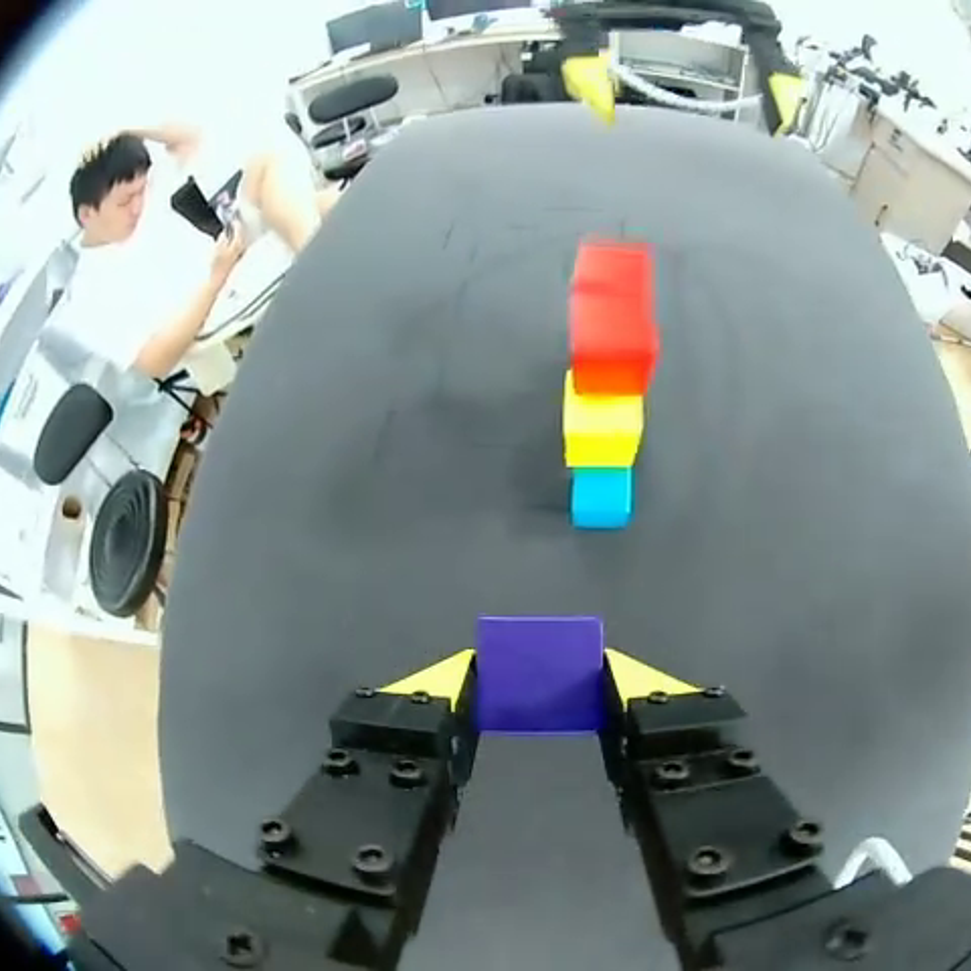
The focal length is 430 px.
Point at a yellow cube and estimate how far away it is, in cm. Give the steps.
Position in the image: (601, 423)
Edges: (563, 418), (642, 418)
Size in pixels = 642 − 563 = 79 px
Real size ≈ 3.1 cm
Depth = focal length × real size / size in pixels = 430 × 3.1 / 79 = 16.9 cm
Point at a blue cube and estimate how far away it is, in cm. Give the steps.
Position in the image: (601, 490)
Edges: (571, 498), (632, 498)
Size in pixels = 632 − 571 = 61 px
Real size ≈ 3.1 cm
Depth = focal length × real size / size in pixels = 430 × 3.1 / 61 = 21.9 cm
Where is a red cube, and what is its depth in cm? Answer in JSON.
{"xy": [609, 314], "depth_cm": 15.0}
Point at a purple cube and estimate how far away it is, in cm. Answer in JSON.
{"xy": [539, 662], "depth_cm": 10.5}
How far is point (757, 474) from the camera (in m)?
0.246
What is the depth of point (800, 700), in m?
0.195
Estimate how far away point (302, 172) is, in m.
0.695
